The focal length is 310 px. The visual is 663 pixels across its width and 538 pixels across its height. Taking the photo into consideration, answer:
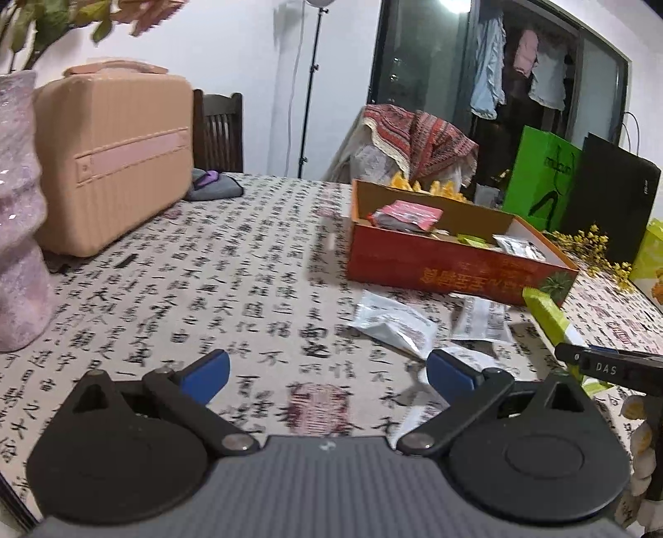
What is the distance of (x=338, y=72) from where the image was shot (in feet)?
5.21

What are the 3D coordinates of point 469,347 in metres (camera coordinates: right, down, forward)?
(0.141, 0.072, 0.282)

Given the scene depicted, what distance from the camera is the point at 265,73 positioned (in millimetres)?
1425

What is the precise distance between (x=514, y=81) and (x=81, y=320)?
3.53m

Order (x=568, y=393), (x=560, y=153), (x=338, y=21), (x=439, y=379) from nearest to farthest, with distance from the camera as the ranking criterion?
(x=568, y=393)
(x=439, y=379)
(x=560, y=153)
(x=338, y=21)

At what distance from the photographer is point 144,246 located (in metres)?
0.37

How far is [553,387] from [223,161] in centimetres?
115.0

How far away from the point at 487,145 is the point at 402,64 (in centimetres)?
170.1

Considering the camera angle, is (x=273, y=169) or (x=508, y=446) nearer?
(x=508, y=446)

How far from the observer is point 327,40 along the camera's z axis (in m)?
1.45

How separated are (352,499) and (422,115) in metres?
1.41

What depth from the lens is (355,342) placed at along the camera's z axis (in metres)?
0.27

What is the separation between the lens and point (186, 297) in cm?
29.1

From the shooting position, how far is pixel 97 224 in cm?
30.3

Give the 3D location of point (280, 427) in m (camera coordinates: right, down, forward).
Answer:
(-0.032, 0.101, 0.187)

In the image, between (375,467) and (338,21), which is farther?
(338,21)

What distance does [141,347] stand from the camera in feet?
0.73

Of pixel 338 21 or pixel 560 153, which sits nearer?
pixel 560 153

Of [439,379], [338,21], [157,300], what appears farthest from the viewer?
[338,21]

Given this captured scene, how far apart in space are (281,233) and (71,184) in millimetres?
304

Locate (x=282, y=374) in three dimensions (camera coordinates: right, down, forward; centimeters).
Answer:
(-3.6, 7.6, 22.9)

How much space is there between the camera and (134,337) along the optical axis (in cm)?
23.0

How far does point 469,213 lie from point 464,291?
9.22 inches
